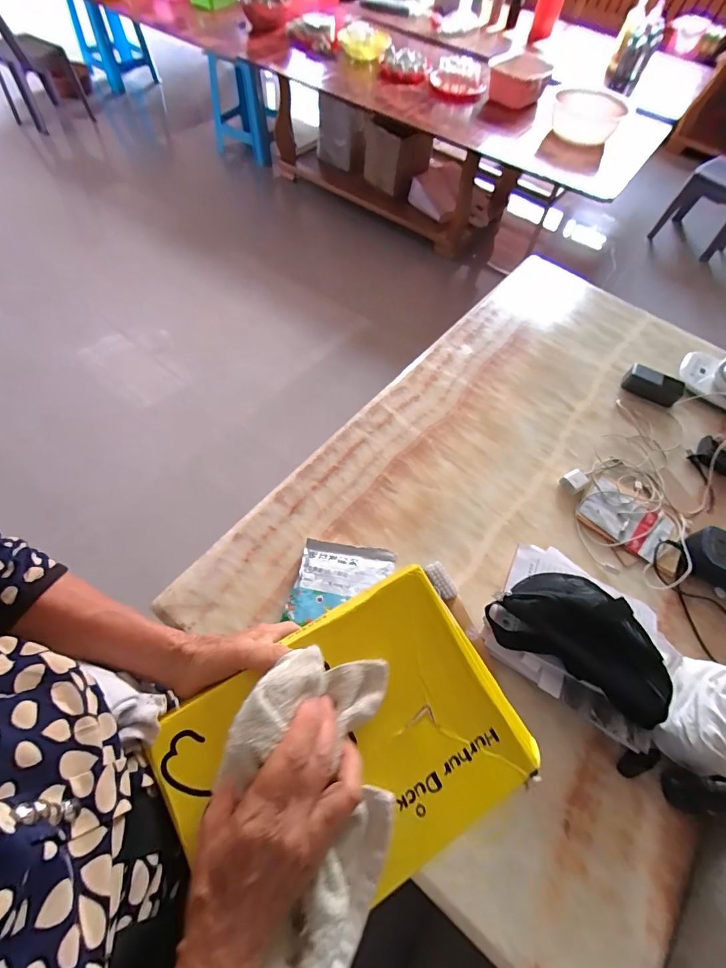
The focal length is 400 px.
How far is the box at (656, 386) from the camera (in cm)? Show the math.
Edge pixels: (624, 375), (680, 398)
Actual size ≈ 15.4 cm
Size in the image = √((680 - 624)² + (398 - 375)²) = 61 px
Depth = focal length × actual size / size in the image = 400 × 15.4 / 61 = 101.0 cm
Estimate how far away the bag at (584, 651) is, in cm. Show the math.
Edge pixels: (486, 605), (668, 712)
Actual size ≈ 35.0 cm
Size in the image = √((668 - 486)² + (712 - 605)²) = 211 px
Depth = focal length × actual size / size in the image = 400 × 35.0 / 211 = 66.4 cm
